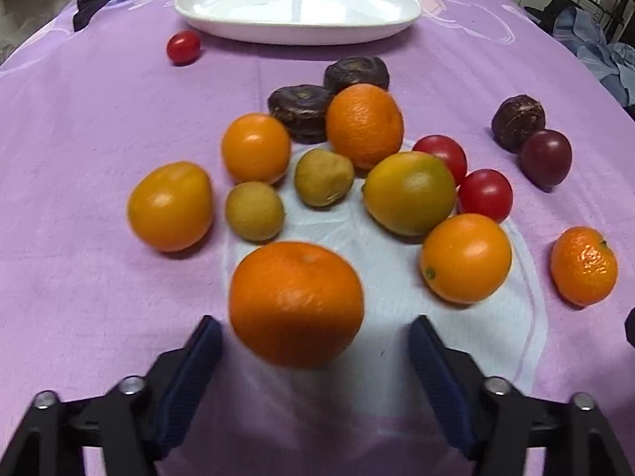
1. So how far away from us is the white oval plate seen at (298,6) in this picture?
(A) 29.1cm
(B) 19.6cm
A
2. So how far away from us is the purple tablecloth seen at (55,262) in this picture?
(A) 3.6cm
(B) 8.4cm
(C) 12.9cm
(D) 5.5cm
C
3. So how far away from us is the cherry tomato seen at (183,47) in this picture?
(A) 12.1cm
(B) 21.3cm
B
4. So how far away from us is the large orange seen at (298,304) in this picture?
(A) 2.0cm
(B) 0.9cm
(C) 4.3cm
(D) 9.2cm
D
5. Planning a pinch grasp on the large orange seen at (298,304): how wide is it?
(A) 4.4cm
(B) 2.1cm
A
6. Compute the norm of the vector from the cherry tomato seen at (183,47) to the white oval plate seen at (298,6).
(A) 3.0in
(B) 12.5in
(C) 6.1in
C
